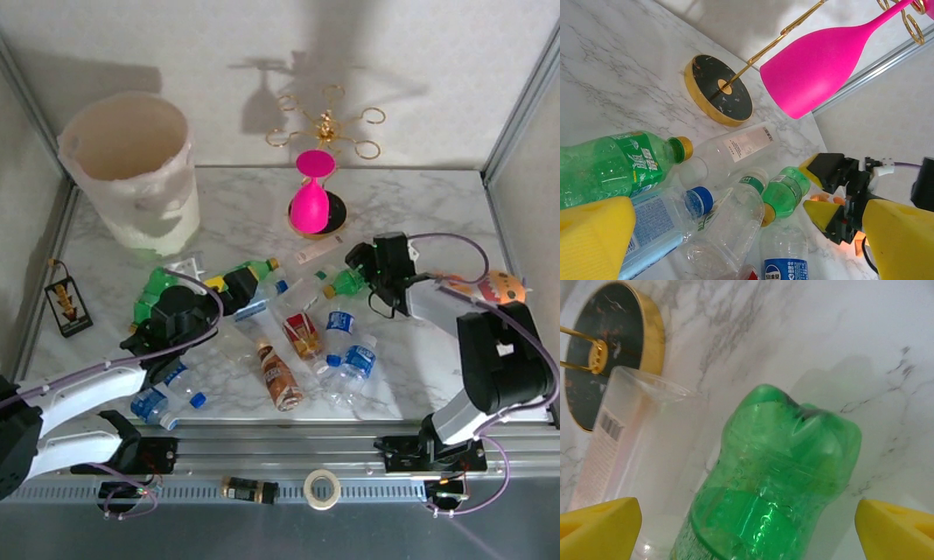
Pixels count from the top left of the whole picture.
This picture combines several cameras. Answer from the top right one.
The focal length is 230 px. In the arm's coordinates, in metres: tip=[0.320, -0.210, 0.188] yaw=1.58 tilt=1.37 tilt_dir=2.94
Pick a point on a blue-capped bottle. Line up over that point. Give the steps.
Blue-capped bottle: pixel (659, 219)
Where the gripper would land: (624, 264)
Offset right in the picture ≈ 0.014 m
Offset up in the picture ≈ 0.037 m
Picture right, in the arm's axes = (cos(yaw), sin(yaw)) = (cos(1.58), sin(1.58)) = (-0.009, 1.000)
Picture up, in the arm's axes = (-sin(yaw), cos(yaw)) = (-1.000, -0.009)
Move = offset right × picture right + offset up × picture up = 0.014 × (-0.009, 1.000) + 0.037 × (-1.000, -0.009) = (-0.037, 0.014) m
New position = tip + move = (0.320, -0.210) + (-0.037, 0.014) = (0.283, -0.196) m
Length of the move = √((-0.037)² + 0.014²) = 0.040 m
Lined up already (within 0.02 m)? 0.040 ≥ 0.02, so no
